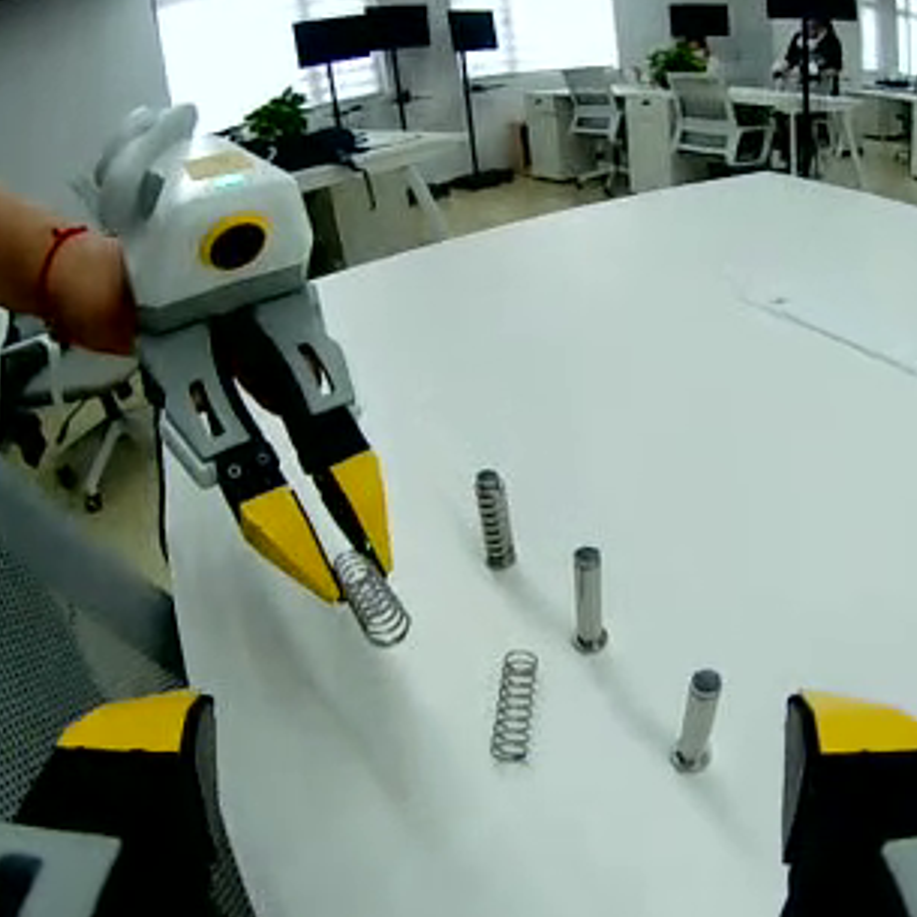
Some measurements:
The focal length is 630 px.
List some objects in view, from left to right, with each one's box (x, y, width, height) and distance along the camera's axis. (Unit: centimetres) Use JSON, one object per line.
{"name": "green potted plant", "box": [244, 87, 63, 69], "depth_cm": 275.9}
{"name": "black monitor", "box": [292, 15, 84, 51], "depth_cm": 386.1}
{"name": "white office desk", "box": [295, 129, 171, 136], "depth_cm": 306.8}
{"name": "black monitor", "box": [367, 6, 63, 45], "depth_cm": 401.3}
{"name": "black monitor", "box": [448, 9, 51, 45], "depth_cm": 431.0}
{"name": "gray mesh chair", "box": [562, 69, 66, 123], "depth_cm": 423.6}
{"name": "metal bolt", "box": [574, 547, 33, 108], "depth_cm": 29.0}
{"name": "green potted plant", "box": [646, 42, 61, 45], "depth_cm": 380.7}
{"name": "gray mesh chair", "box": [667, 72, 103, 96], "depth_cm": 344.0}
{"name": "black monitor", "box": [670, 3, 61, 39], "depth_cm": 490.7}
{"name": "metal bolt", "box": [670, 670, 52, 103], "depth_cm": 22.5}

